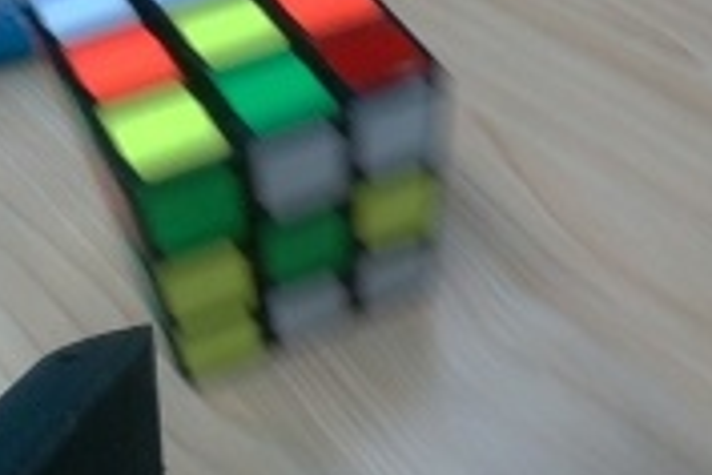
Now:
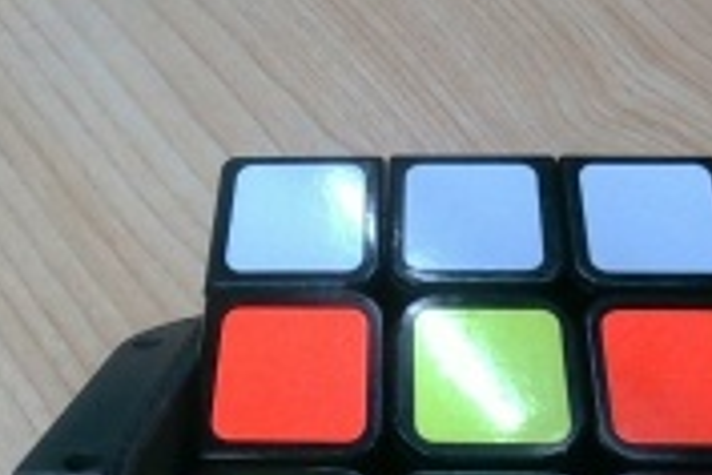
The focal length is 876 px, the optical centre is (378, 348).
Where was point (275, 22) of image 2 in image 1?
hidden
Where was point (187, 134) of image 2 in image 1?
hidden
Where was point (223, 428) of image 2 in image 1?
moved
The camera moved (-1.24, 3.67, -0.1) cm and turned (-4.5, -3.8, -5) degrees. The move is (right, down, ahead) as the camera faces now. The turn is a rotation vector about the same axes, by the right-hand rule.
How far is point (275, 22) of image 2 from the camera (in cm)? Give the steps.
Same point in image 1: hidden, so can't triangulate
Depth by eye ≈ 19.1 cm
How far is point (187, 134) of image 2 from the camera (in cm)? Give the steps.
Same point in image 1: hidden, so can't triangulate
Depth by eye ≈ 17.5 cm
